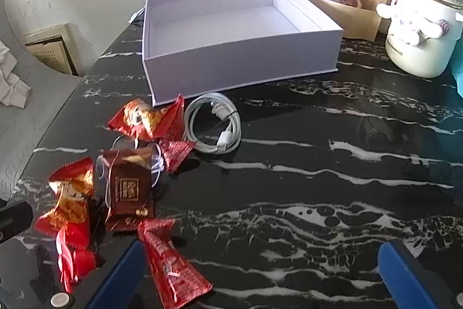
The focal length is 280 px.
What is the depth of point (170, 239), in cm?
19.2
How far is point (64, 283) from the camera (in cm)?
15.8
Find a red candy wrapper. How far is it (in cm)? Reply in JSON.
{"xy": [179, 282], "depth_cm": 16.9}
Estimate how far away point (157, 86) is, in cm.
26.7
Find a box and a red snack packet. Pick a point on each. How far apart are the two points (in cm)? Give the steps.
Box: pixel (222, 25), depth ≈ 40.0 cm
Red snack packet: pixel (174, 152), depth ≈ 23.0 cm
Difference across the image ≈ 20.3 cm
Depth difference = 40.0 - 23.0 = 17.0 cm
Straight-line distance = √(difference across the image² + depth difference²) = √(20.3² + 17.0²) = 26.5 cm
